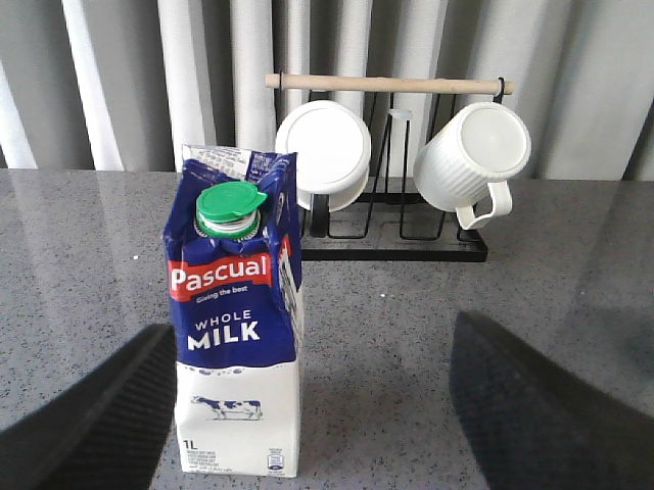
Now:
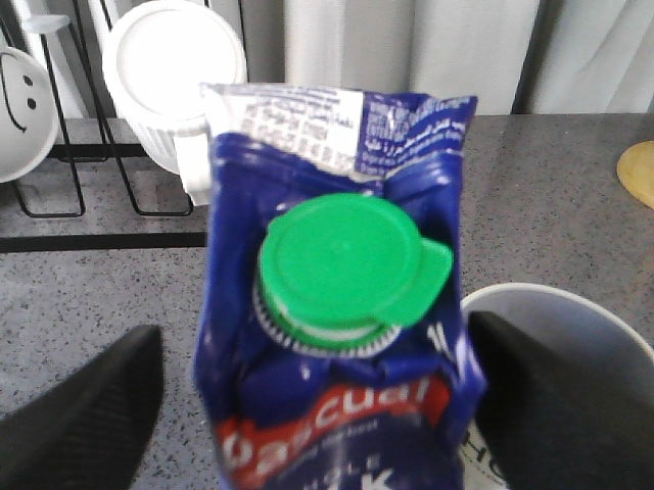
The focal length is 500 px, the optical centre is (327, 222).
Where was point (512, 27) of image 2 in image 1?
[631, 118]
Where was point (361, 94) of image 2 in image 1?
moved
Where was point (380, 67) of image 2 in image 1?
hidden
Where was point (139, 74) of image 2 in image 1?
[473, 143]
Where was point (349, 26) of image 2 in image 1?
hidden
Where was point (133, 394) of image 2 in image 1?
on the gripper
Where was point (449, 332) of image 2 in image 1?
moved
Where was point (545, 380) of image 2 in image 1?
on the gripper
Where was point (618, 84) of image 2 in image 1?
out of view
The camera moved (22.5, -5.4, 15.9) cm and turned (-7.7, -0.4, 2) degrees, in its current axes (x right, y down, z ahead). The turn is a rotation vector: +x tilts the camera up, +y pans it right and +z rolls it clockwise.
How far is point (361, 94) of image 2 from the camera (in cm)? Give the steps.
Match in image 1: it moved, so can't triangulate
Estimated depth ≈ 10.4 cm
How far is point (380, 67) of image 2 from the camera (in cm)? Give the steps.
Match in image 1: hidden, so can't triangulate
Estimated depth ≈ 52.1 cm
